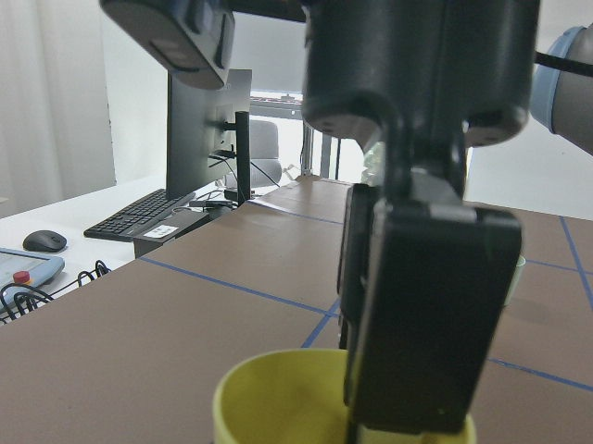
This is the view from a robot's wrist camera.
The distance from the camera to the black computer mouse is 98.8 centimetres.
